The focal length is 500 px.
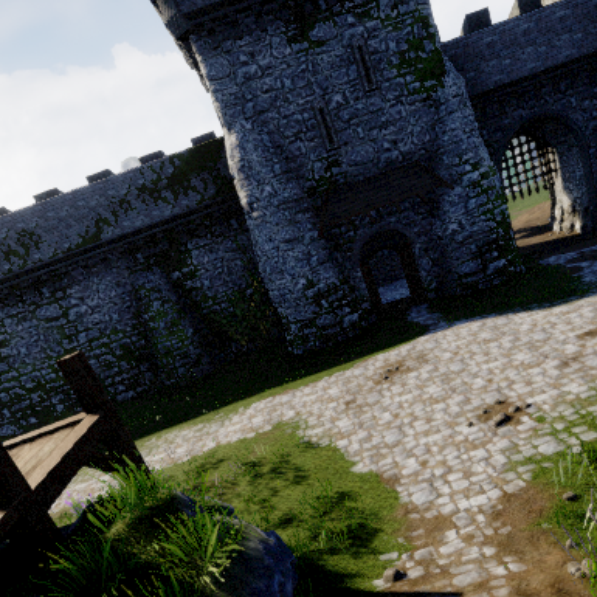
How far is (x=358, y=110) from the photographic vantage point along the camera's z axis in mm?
22839

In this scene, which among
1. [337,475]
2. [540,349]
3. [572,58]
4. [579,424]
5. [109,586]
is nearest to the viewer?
[109,586]

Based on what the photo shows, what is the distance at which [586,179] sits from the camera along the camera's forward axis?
87.6ft

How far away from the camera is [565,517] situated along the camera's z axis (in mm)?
7332

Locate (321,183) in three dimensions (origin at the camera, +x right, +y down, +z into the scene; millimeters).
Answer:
(1180, -4939, 23256)

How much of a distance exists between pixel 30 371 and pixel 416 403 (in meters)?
22.2

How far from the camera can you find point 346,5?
22.2 m

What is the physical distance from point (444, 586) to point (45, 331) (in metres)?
25.5

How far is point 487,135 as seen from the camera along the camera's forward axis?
26.3m

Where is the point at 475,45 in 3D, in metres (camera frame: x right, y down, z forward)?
(8.65, -11.91, 25.21)

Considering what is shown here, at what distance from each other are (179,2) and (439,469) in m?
20.2

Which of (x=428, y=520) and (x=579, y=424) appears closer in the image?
(x=428, y=520)

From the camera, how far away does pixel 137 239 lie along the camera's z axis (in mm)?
26051

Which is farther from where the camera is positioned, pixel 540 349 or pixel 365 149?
pixel 365 149

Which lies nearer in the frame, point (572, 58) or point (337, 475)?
point (337, 475)

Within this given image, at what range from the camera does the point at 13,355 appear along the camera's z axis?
27.2m

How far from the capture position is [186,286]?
26895 millimetres

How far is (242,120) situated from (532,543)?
20108 millimetres

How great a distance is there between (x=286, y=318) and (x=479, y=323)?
9.24 metres

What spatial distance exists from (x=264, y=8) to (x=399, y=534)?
2101 centimetres

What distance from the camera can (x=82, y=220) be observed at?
2577 cm

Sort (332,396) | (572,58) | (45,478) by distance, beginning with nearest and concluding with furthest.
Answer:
(45,478)
(332,396)
(572,58)

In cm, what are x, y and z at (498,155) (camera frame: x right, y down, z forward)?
(1053, -726, 2629)
